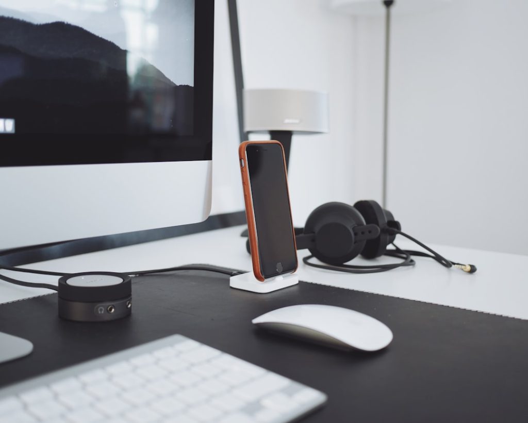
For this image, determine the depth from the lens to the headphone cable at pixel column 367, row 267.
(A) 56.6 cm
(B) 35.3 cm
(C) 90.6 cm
(C)

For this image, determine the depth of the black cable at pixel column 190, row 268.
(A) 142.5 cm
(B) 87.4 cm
(B)

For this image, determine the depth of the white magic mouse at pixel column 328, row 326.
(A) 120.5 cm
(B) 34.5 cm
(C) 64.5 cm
(C)

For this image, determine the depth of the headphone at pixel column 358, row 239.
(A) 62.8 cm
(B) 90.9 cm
(B)

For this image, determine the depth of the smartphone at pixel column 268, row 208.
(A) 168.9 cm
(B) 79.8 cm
(B)

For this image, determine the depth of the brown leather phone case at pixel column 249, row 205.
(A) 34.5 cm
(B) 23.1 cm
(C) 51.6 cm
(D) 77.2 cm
(D)

